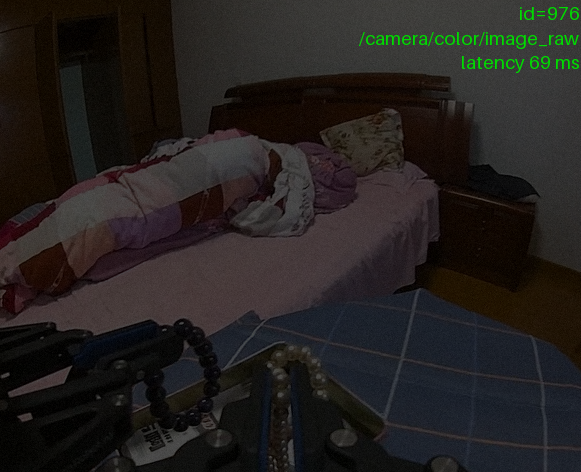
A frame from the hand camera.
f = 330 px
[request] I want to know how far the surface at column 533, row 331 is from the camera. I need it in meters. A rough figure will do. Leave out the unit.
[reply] 1.16
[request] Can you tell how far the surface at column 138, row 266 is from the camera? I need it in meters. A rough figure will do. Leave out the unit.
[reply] 0.92
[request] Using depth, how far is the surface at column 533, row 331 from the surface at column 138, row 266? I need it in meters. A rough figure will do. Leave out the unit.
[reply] 1.63
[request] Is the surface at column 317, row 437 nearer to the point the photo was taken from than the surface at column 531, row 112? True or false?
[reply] true
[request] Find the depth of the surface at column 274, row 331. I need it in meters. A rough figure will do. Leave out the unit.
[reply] 0.40
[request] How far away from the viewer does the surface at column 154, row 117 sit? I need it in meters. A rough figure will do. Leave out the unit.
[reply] 2.87
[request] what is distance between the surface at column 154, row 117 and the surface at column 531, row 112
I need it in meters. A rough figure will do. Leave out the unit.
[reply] 3.04
